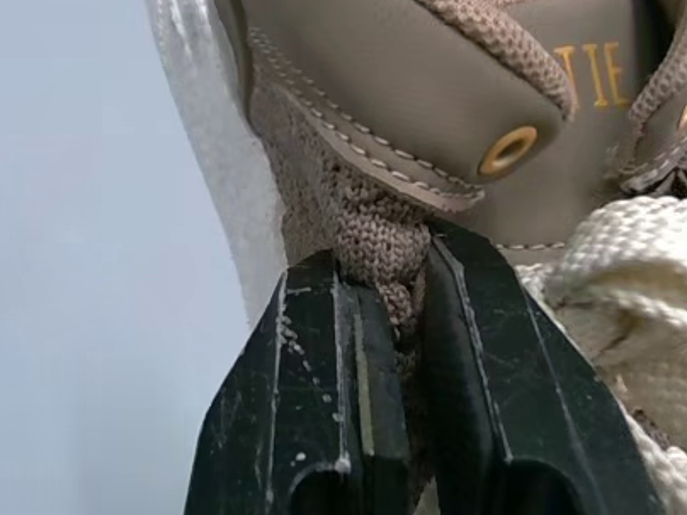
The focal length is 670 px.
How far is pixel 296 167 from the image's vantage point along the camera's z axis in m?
0.089

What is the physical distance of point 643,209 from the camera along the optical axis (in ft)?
0.278

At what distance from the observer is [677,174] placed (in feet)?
0.326

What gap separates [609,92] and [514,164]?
0.084ft

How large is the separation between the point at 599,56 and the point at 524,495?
0.212 ft

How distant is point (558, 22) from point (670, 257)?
0.038 metres

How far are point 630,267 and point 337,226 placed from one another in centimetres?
3.5

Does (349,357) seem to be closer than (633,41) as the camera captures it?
Yes

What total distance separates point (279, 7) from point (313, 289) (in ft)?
0.111

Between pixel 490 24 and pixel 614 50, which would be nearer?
pixel 490 24

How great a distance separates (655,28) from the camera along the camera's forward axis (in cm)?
10.0

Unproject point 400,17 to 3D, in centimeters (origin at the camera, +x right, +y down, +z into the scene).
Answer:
(0.6, -2.6, 7.0)

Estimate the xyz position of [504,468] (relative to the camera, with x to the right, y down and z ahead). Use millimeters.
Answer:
(14, 18, 60)

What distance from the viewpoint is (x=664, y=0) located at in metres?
0.100

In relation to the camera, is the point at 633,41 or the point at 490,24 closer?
the point at 490,24

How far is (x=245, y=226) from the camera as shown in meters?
0.124

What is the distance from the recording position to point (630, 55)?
98 mm

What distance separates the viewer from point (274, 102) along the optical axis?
0.087 metres

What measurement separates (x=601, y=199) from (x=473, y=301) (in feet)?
0.131

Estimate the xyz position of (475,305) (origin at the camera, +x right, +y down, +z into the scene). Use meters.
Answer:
(0.014, 0.005, 0.073)

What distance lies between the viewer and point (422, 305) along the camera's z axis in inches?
3.31
